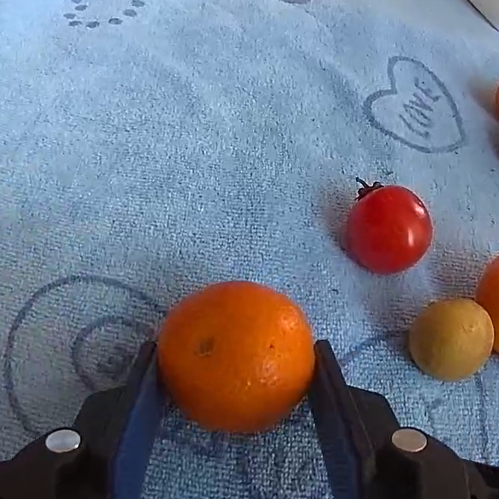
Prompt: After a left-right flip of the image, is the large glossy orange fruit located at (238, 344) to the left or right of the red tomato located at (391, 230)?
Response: Right

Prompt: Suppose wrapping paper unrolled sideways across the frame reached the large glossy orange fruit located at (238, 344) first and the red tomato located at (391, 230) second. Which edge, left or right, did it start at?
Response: Left

